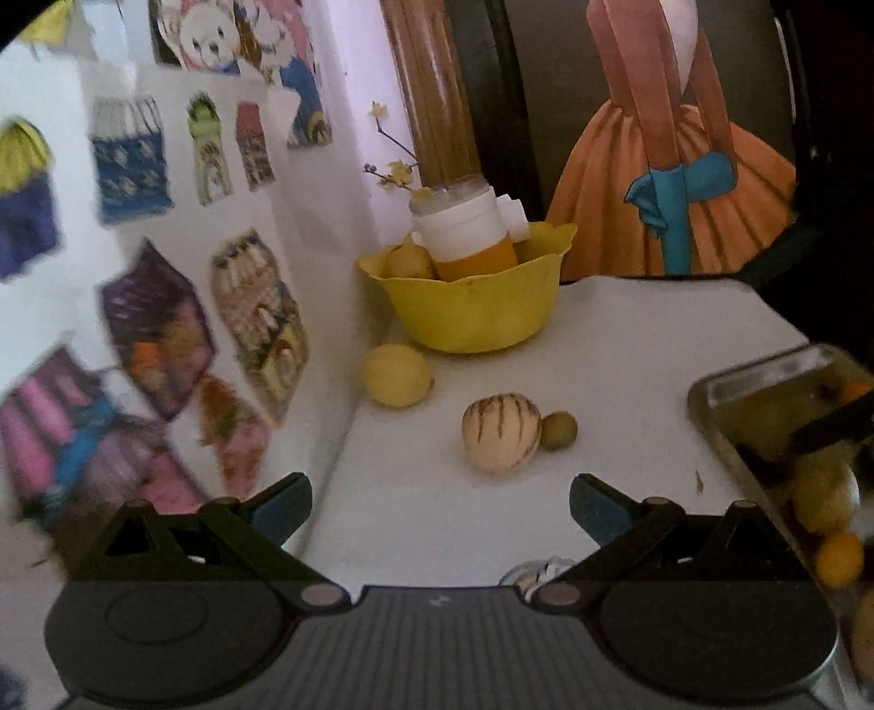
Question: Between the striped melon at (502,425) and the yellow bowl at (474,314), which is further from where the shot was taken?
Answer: yellow bowl

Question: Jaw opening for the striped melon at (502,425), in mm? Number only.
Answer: 50

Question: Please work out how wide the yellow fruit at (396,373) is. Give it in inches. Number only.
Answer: 2.1

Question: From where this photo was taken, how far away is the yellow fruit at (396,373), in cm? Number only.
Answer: 32.4

